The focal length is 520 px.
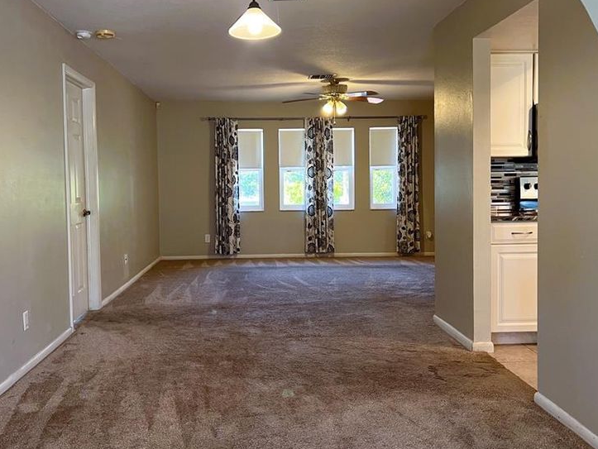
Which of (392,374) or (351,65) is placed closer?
(392,374)

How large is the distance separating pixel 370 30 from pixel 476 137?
1.38 metres

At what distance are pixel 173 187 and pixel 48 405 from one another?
557cm

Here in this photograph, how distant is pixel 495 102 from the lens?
12.7 feet

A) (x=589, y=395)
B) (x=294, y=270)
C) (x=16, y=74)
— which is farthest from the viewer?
(x=294, y=270)

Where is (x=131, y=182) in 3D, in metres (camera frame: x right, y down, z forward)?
(-2.07, -0.52, 6.29)

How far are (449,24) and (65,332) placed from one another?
12.3 feet

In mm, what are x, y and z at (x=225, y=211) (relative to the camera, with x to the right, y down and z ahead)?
(-1151, -209, 8009)

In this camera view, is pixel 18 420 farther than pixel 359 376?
No

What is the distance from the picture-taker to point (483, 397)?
9.53 feet

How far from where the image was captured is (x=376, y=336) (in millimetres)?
4028

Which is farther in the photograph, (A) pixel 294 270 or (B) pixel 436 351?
(A) pixel 294 270

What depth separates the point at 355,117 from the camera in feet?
26.9

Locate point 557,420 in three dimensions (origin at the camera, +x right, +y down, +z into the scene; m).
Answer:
(1.25, 0.95, 2.62)

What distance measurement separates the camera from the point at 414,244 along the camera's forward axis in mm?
8296

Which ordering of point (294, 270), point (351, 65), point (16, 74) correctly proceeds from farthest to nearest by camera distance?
1. point (294, 270)
2. point (351, 65)
3. point (16, 74)

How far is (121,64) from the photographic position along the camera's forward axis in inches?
207

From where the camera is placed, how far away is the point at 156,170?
7892mm

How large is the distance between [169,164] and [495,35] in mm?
5684

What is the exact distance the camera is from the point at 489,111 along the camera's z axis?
353 centimetres

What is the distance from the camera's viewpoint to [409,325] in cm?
434

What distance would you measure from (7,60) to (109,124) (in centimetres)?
230

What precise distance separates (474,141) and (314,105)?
481 centimetres
